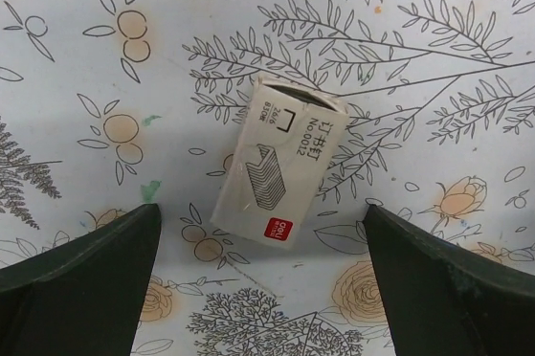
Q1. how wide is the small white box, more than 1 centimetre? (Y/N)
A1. Y

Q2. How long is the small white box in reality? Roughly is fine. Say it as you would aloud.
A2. Six centimetres

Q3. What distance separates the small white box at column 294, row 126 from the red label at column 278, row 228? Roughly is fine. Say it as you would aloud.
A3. Four centimetres

